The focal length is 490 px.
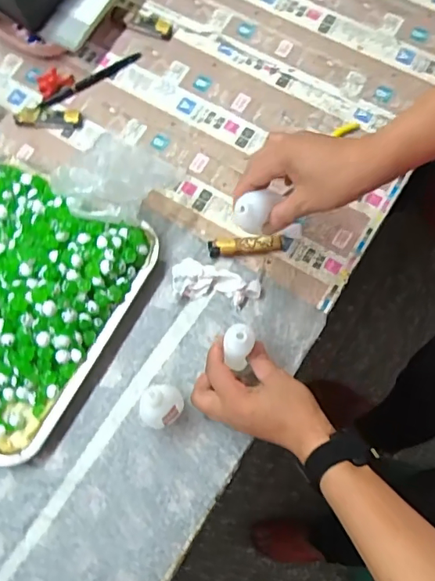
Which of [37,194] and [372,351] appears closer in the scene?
[37,194]

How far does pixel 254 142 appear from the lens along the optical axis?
61.7cm

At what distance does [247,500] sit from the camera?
1059 millimetres

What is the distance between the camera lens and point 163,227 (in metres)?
0.575

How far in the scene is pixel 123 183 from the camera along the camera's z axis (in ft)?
1.667

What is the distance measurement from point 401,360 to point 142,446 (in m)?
0.879

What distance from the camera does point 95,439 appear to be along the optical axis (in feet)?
1.593

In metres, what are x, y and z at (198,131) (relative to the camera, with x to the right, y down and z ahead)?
(-0.024, -0.183, 0.619)

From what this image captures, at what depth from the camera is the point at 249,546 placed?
1.033 m

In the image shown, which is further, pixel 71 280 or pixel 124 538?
pixel 71 280

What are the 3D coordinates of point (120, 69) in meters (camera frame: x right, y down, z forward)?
(-0.121, -0.265, 0.648)

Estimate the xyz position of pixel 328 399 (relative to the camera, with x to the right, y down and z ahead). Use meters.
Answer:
(0.261, 0.263, 1.129)

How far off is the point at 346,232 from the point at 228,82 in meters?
0.239

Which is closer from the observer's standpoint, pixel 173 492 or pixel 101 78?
pixel 173 492

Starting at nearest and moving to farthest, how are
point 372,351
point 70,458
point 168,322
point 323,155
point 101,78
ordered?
1. point 323,155
2. point 70,458
3. point 168,322
4. point 101,78
5. point 372,351

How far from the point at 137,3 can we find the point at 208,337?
44.4 centimetres

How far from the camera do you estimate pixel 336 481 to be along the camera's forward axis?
0.366m

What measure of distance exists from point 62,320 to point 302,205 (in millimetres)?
257

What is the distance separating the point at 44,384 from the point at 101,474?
4.32 inches

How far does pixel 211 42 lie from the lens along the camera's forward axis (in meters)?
0.663

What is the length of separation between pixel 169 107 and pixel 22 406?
395mm

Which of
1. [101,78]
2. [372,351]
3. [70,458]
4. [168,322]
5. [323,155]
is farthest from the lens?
[372,351]

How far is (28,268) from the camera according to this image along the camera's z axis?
496 mm
